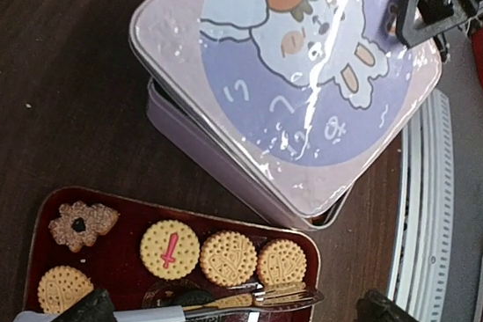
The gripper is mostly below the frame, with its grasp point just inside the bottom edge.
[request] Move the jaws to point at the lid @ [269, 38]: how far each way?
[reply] 1.8 cm to the right and 8.3 cm up
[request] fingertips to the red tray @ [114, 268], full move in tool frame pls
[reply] 9.5 cm to the left, 8.0 cm down and 9.1 cm forward
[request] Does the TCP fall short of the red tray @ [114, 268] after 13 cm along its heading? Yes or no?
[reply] No
